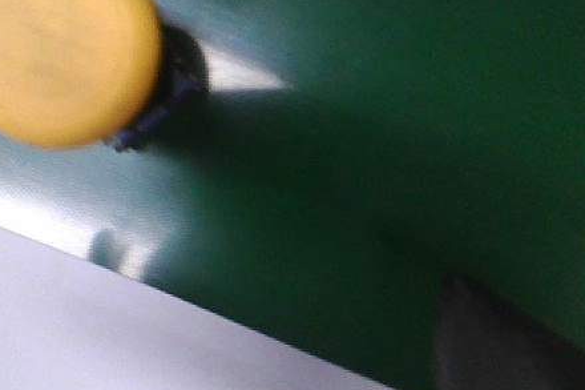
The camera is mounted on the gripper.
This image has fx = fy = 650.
What is the forward (approach-axis) distance from the jaw tips to the yellow button? (in inches) Number only. 0.5
For a straight-on approach to the yellow button, what lateral and vertical repositioning does the gripper need first? (in inches) Number only. Use signs: + is right and up. (-1.2, 2.0)
